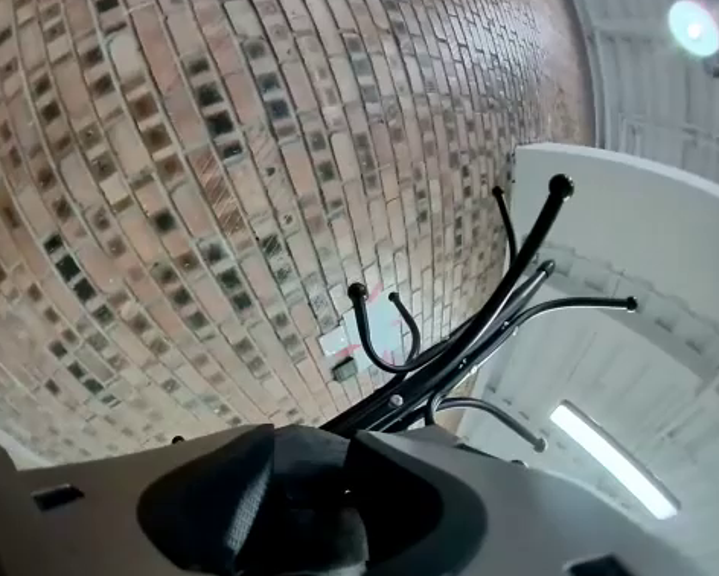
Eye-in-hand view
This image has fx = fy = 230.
(1) Let me know the depth of the point at x=306, y=364. Report lengths in centimetres.
Solution: 68.8
(2) Could you estimate how far the point at x=284, y=154 is from the camera in centimetres?
Solution: 44.8
(3) From the camera, how far is the point at x=398, y=108 in centimetres?
Solution: 55.1
(4) How far away from the viewer does the point at x=511, y=270 sit in centimetres?
Solution: 19.4
